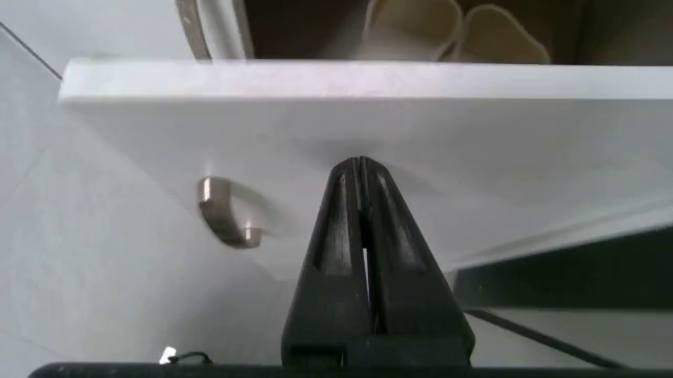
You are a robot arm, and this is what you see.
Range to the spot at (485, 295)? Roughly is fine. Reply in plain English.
The spot at (485, 295) lies at roughly 72 cm from the camera.
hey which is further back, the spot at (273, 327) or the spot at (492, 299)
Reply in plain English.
When the spot at (273, 327) and the spot at (492, 299) are compared by camera distance, the farther is the spot at (273, 327).
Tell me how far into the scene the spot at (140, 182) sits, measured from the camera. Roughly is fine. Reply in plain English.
Seen from the camera, the spot at (140, 182) lies at a depth of 86 cm.
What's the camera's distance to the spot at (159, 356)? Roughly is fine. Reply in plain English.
The depth of the spot at (159, 356) is 78 cm.
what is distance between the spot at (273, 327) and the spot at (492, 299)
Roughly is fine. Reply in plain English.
The spot at (492, 299) lies at a distance from the spot at (273, 327) of about 51 cm.
